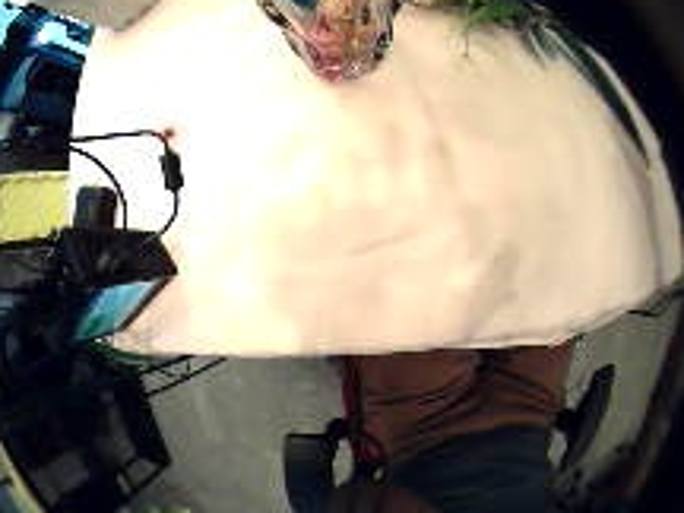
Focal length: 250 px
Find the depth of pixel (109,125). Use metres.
0.220 metres, roughly.
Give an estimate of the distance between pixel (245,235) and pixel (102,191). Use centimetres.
About 19.8 centimetres.
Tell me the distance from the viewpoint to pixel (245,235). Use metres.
Pixel (245,235) sits about 0.202 metres away.
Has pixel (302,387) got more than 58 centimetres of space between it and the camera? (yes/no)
yes
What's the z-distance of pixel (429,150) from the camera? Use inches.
The depth is 7.1 inches.
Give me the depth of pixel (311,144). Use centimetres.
Estimated at 19.6 centimetres.
